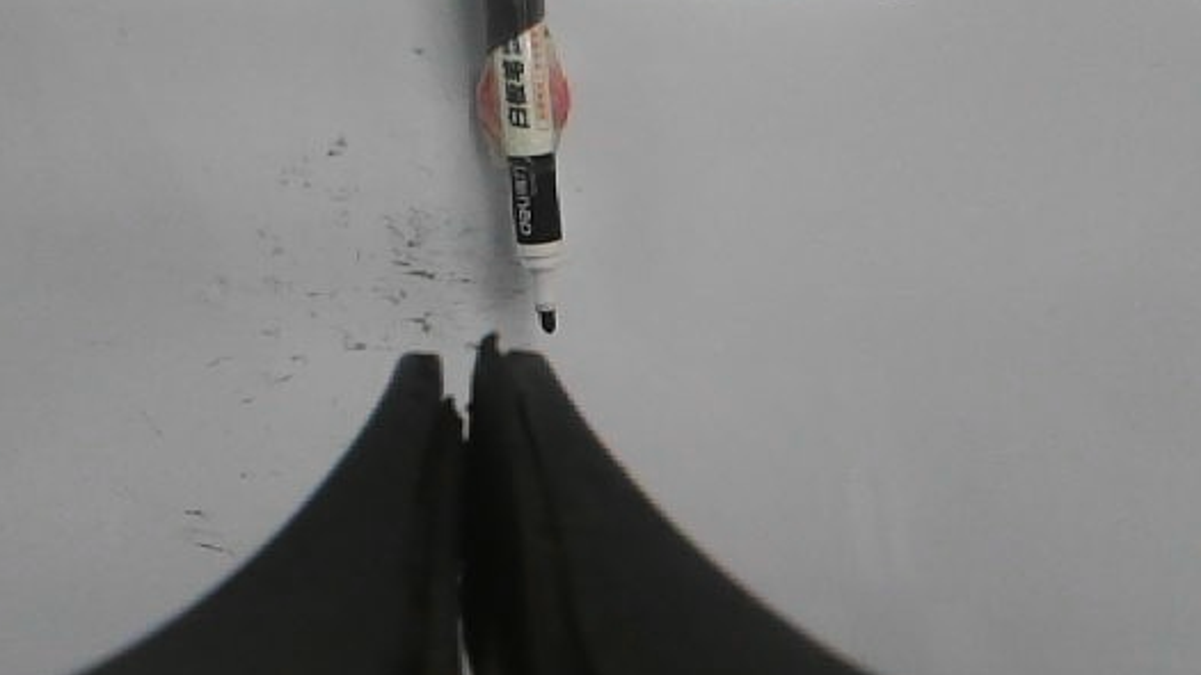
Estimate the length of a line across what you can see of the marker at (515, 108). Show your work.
Real size ≈ 2.8 cm
Edges: (479, 110), (568, 106)
Size in the image = √((568 - 479)² + (110 - 106)²) = 89 px
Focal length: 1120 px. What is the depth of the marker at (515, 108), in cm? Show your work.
Depth = focal length · real size / size in the image = 1120 · 2.8 / 89 = 35.2 cm
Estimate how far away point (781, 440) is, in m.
0.380
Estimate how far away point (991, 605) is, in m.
0.389
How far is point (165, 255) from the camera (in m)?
0.371
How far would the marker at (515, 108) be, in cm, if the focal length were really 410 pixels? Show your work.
Depth = focal length · real size / size in the image = 410 · 2.8 / 89 = 12.9 cm
